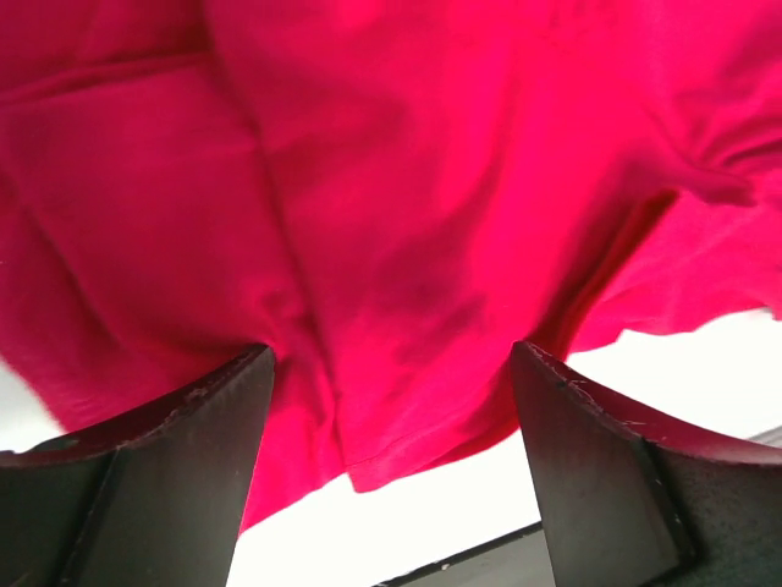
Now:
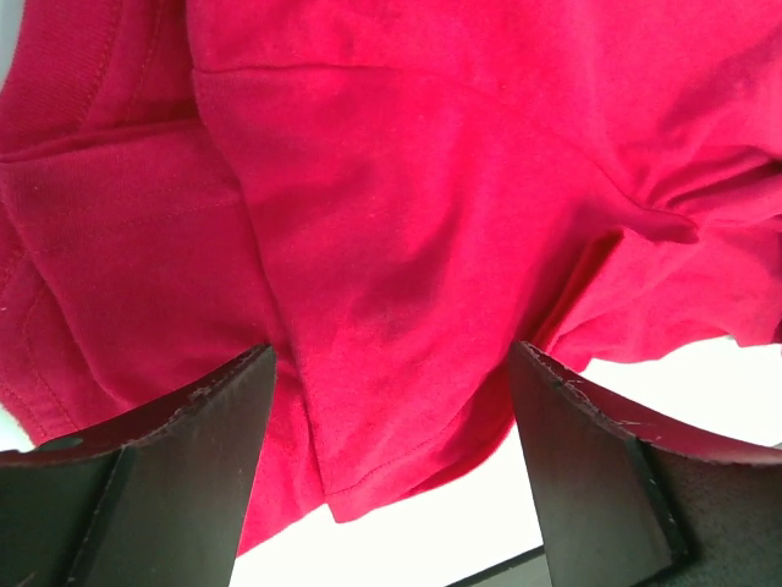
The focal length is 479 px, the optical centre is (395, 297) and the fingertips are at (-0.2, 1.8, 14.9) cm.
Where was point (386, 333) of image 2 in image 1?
[414, 298]
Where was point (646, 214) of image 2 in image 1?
[699, 174]
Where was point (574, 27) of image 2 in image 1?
out of view
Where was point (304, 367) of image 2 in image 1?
[327, 333]
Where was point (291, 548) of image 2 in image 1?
[308, 516]
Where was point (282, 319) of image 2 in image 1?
[305, 281]
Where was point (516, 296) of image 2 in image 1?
[555, 261]
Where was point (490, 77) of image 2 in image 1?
[542, 9]
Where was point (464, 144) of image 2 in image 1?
[510, 87]
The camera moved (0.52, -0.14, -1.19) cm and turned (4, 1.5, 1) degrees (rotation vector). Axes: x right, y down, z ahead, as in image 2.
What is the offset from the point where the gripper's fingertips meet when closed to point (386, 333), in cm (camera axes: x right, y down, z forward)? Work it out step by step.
In image 1: (414, 298)
Lens distortion: small
Corrected for the turn = (414, 298) rotated by (-4, -1.5, -1) degrees = (402, 331)
Parallax in x = 402 − 386 = 16 px
Pixels from centre = 402 − 395 = 7 px
Depth = (focal length × move right − pixels from centre × move ahead) / parallax = (479 × 0.52 − 7 × (-1.19)) / 16 = (249.08 − (-8.33)) / 16 = 257.41 / 16 = 16.1 cm
Right of the camera = (x − centre x) × depth / focal length = (386 − 395) × 16.1 / 479 = -0.3 cm
Down from the camera = (y − centre y) × depth / focal length = (333 − 297) × 16.1 / 479 = 1.2 cm
Offset = (right, down, depth) − fingertips = (-0.3, 1.2, 16.1) − (-0.2, 1.8, 14.9) = (-0.1, -0.6, 1.2) cm
Is that point where the fingertips would close? maybe
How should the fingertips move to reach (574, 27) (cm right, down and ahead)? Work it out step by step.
In image 1: out of view, so can't triangulate
Depth ≈ 14.4 cm
Right of the camera = (x − centre x) × depth / focal length = (574 − 395) × 14.4 / 479 = 5.4 cm
Down from the camera = (y − centre y) × depth / focal length = (27 − 297) × 14.4 / 479 = -8.1 cm
Offset = (right, down, depth) − fingertips = (5.4, -8.1, 14.4) − (-0.2, 1.8, 14.9) = (5.6, -9.9, -0.5) cm
Is that point where the fingertips would close? no
